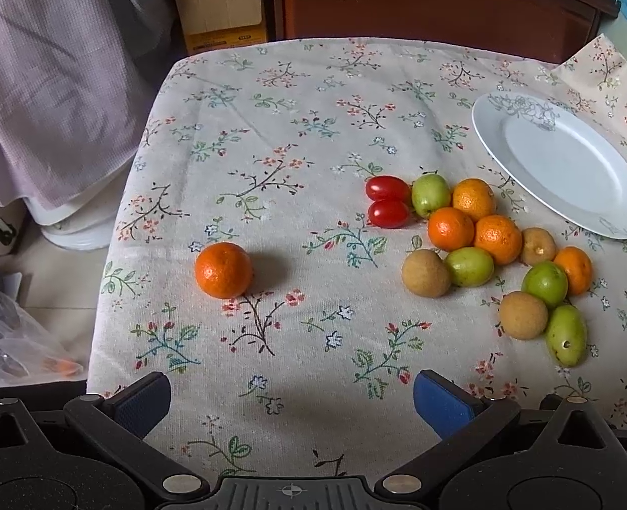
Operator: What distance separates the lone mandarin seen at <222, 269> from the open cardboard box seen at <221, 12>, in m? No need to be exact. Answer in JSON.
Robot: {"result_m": 0.46}
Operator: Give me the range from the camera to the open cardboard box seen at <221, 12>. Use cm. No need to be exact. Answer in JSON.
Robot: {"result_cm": 46}
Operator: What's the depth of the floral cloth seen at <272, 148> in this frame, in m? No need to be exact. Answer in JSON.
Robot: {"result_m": 0.29}
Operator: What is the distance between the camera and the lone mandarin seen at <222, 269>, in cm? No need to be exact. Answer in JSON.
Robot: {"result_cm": 19}
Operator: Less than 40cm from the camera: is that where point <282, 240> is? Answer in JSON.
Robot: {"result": true}
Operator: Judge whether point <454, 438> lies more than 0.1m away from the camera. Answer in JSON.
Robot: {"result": false}
